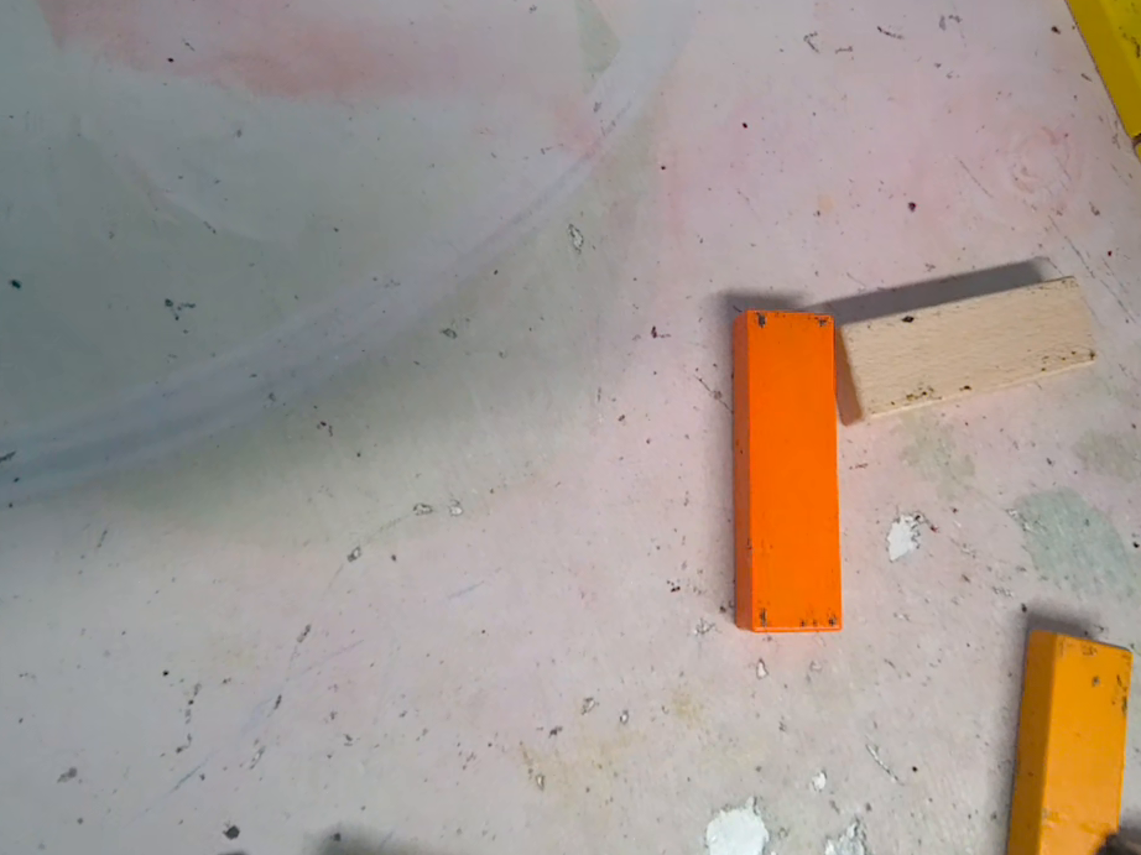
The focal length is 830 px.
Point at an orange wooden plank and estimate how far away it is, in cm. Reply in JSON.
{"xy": [1079, 677], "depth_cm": 25.6}
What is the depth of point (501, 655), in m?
0.232
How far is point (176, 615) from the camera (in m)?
0.216
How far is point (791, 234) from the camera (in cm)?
27.0
